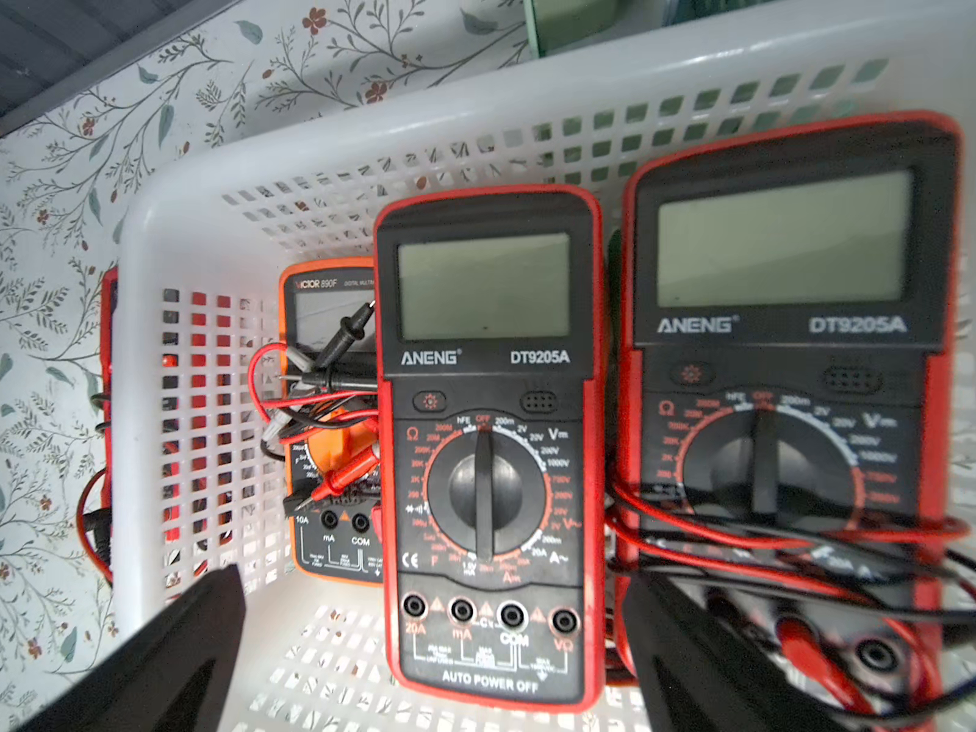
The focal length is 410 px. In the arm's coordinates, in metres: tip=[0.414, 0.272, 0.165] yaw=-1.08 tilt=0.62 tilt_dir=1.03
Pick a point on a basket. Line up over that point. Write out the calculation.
Basket: pixel (312, 145)
Spot straight below the gripper: (500, 507)
Error right in the picture ≈ -0.074 m
Error up in the picture ≈ 0.137 m
Picture right, in the arm's axes = (cos(yaw), sin(yaw)) = (cos(-1.08), sin(-1.08)) = (0.471, -0.882)
Picture up, in the arm's axes = (-sin(yaw), cos(yaw)) = (0.882, 0.471)
Move = error right · picture right + error up · picture up = -0.074 · (0.471, -0.882) + 0.137 · (0.882, 0.471) = (0.086, 0.130) m
Target = tip + move = (0.414, 0.272) + (0.086, 0.130) = (0.500, 0.402) m
Length of the move = √(0.086² + 0.130²) = 0.156 m
Lined up to begin with (within 0.02 m)? 0.156 ≥ 0.02, so no
